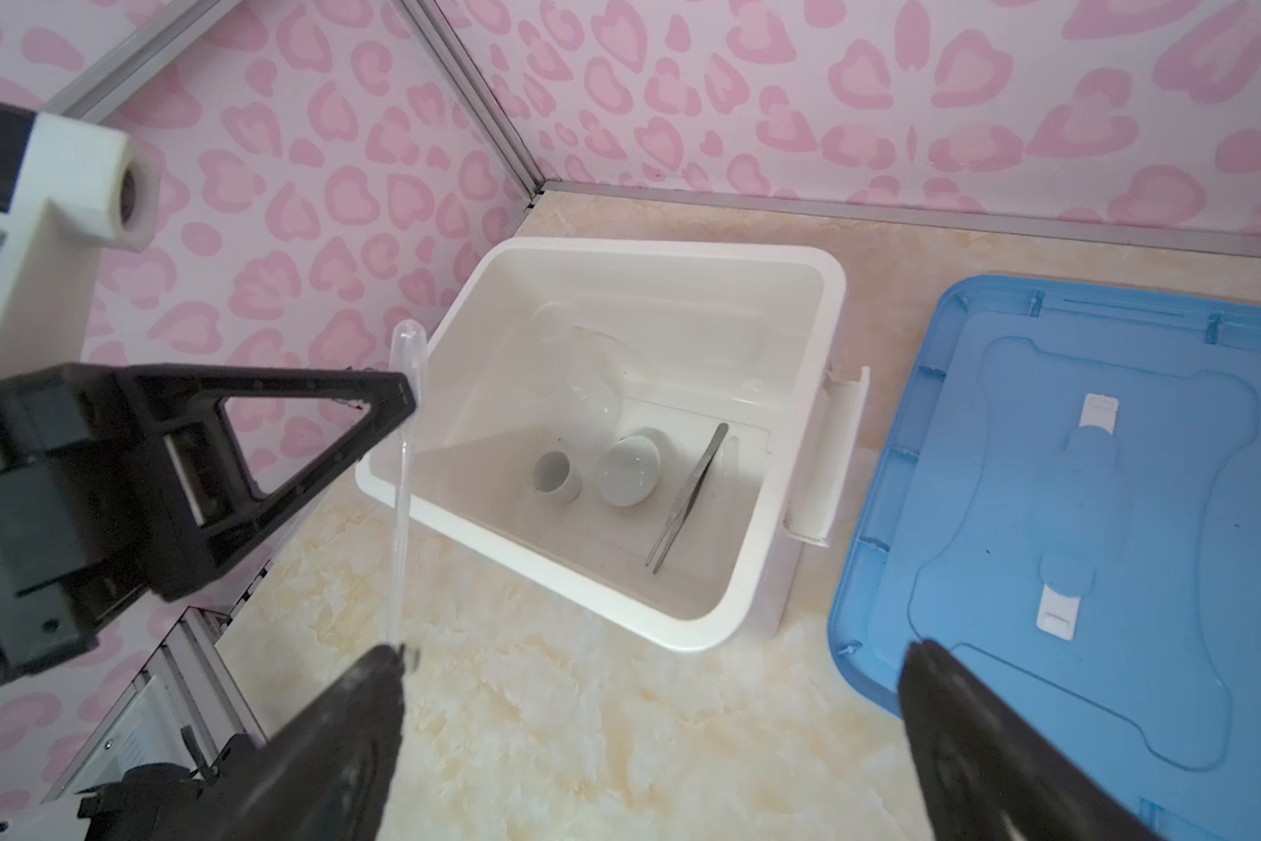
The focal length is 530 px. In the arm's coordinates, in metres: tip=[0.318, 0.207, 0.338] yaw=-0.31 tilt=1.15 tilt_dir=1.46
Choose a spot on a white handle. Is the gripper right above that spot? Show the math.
White handle: pixel (840, 399)
Where the gripper would land: (849, 754)
Error right in the image: about 0.045 m
Error up in the image: about 0.152 m
Image right, in the arm's axes = (cos(yaw), sin(yaw)) = (cos(-0.31), sin(-0.31)) = (0.952, -0.305)
Image up, in the arm's axes = (-sin(yaw), cos(yaw)) = (0.305, 0.952)
Move = error right * image right + error up * image up = 0.045 * (0.952, -0.305) + 0.152 * (0.305, 0.952) = (0.089, 0.131) m
Goal = tip + move = (0.318, 0.207) + (0.089, 0.131) = (0.407, 0.338) m
Length of the move = sqrt(0.089^2 + 0.131^2) = 0.158 m
Lined up (within 0.02 m)? 0.158 >= 0.02, so no
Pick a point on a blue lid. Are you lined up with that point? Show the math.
Blue lid: pixel (1124, 491)
Where the gripper would land: (849, 754)
Error right in the image: about 0.204 m
Error up in the image: about 0.129 m
Image right, in the arm's axes = (cos(yaw), sin(yaw)) = (cos(-0.31), sin(-0.31)) = (0.952, -0.305)
Image up, in the arm's axes = (-sin(yaw), cos(yaw)) = (0.305, 0.952)
Move = error right * image right + error up * image up = 0.204 * (0.952, -0.305) + 0.129 * (0.305, 0.952) = (0.234, 0.061) m
Goal = tip + move = (0.318, 0.207) + (0.234, 0.061) = (0.552, 0.268) m
Length of the move = sqrt(0.234^2 + 0.061^2) = 0.242 m
Lined up (within 0.02 m)? 0.242 >= 0.02, so no
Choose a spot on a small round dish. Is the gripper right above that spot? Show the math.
Small round dish: pixel (630, 461)
Where the gripper would land: (849, 754)
Error right in the image: about -0.146 m
Error up in the image: about 0.213 m
Image right, in the arm's axes = (cos(yaw), sin(yaw)) = (cos(-0.31), sin(-0.31)) = (0.952, -0.305)
Image up, in the arm's axes = (-sin(yaw), cos(yaw)) = (0.305, 0.952)
Move = error right * image right + error up * image up = -0.146 * (0.952, -0.305) + 0.213 * (0.305, 0.952) = (-0.074, 0.247) m
Goal = tip + move = (0.318, 0.207) + (-0.074, 0.247) = (0.244, 0.454) m
Length of the move = sqrt((-0.074)^2 + 0.247^2) = 0.258 m
Lined up (within 0.02 m)? 0.258 >= 0.02, so no
